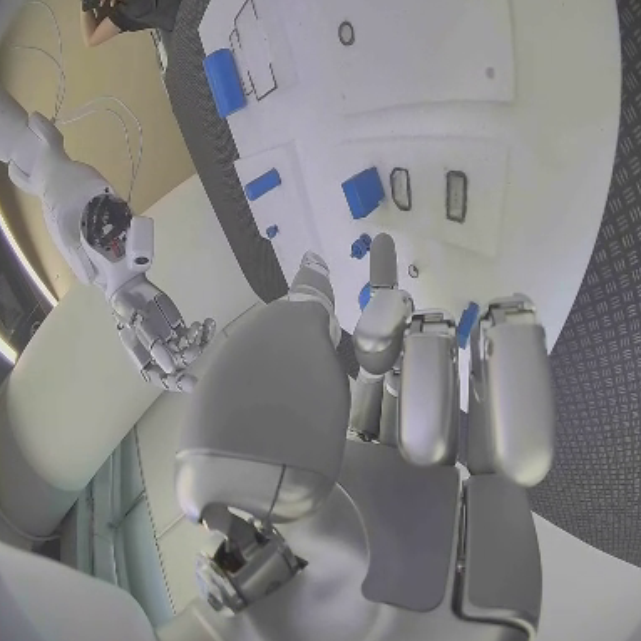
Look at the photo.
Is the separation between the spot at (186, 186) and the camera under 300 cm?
yep

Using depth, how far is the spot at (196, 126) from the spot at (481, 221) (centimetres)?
Around 52.1 cm.

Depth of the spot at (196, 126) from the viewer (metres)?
Around 0.368 m.

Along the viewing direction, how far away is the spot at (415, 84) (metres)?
0.082 m or so.

